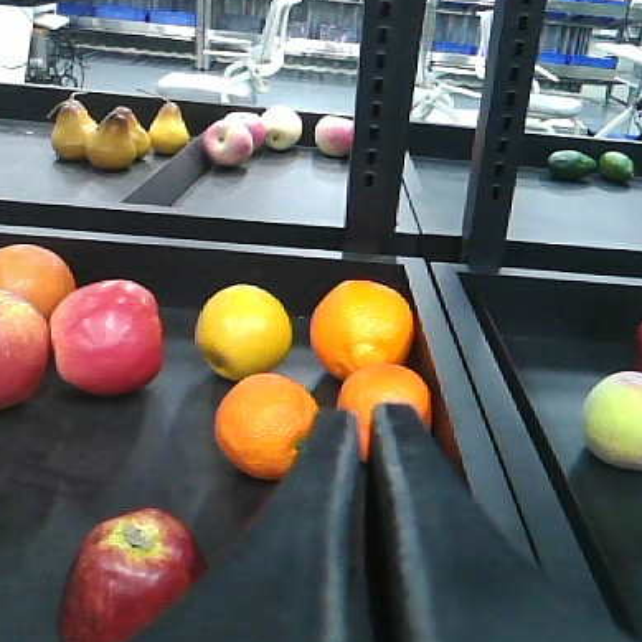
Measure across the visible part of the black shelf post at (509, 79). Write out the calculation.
Real size ~ 4.3 cm
Edge pixels: (488, 75), (530, 83)
Apparent size = sqrt((530 - 488)**2 + (83 - 75)**2) = 43 px
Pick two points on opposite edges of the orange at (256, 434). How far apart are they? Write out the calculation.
Real size ~ 6.9 cm
Edge pixels: (240, 467), (285, 377)
Apparent size = sqrt((285 - 240)**2 + (467 - 377)**2) = 101 px
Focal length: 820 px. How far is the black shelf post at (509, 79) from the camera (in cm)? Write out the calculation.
Distance from the camera = focal length * real size / apparent size = 820 * 4.3 / 43 = 82.0 cm
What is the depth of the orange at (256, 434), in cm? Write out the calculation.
Distance from the camera = focal length * real size / apparent size = 820 * 6.9 / 101 = 56.0 cm
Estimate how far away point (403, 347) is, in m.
0.711
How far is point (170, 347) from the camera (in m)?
0.769
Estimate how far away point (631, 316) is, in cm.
87.5
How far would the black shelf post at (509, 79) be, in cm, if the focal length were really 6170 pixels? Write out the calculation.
Distance from the camera = focal length * real size / apparent size = 6170 * 4.3 / 43 = 617.0 cm
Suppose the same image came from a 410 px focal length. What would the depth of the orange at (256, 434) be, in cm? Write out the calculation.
Distance from the camera = focal length * real size / apparent size = 410 * 6.9 / 101 = 28.0 cm
